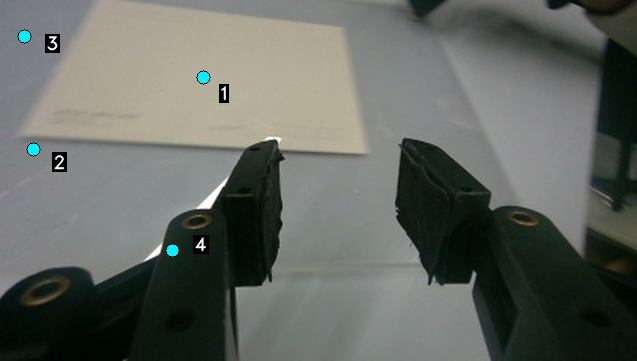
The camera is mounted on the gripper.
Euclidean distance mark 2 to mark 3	95 millimetres
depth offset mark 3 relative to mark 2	42 millimetres
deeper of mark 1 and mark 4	mark 1
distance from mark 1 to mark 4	168 millimetres
